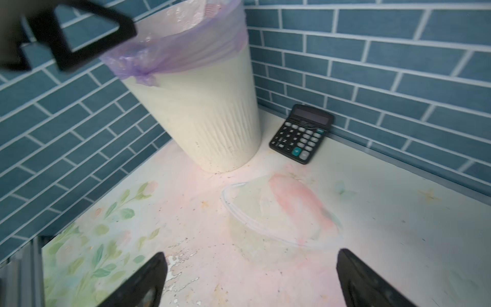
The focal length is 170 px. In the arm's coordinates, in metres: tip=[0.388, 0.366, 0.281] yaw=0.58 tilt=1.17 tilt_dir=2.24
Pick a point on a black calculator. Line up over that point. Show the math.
Black calculator: pixel (299, 136)
Where the gripper would land: (282, 297)
Gap right in the picture ≈ 0.088 m
Gap up in the picture ≈ 0.315 m
Picture right, in the arm's axes = (cos(yaw), sin(yaw)) = (cos(0.58), sin(0.58)) = (0.836, 0.548)
Picture up, in the arm's axes = (-sin(yaw), cos(yaw)) = (-0.548, 0.836)
Move = gap right × picture right + gap up × picture up = 0.088 × (0.836, 0.548) + 0.315 × (-0.548, 0.836) = (-0.099, 0.312) m
Goal = tip + move = (0.388, 0.366) + (-0.099, 0.312) = (0.289, 0.678) m
Distance to move = √((-0.099)² + 0.312²) = 0.327 m
Already lined up (within 0.02 m)? 0.327 ≥ 0.02, so no
